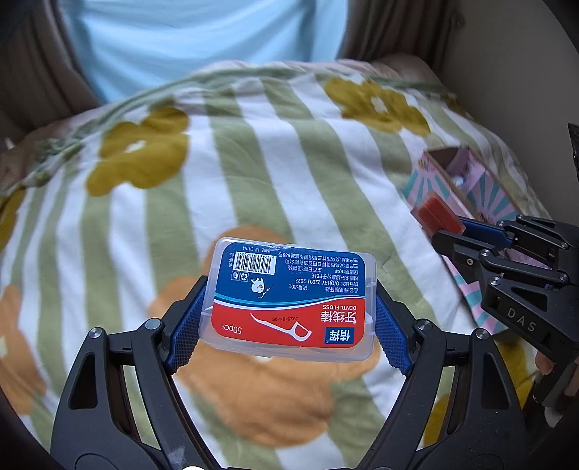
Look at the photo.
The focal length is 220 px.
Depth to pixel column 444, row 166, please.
34.7 cm

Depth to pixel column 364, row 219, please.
32.4 cm

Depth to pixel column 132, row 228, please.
27.3 cm

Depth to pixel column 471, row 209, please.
23.0 cm

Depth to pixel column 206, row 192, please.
31.7 cm

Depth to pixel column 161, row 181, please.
31.6 cm

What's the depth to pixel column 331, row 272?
9.4 cm

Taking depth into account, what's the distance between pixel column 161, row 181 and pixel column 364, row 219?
33.2 cm

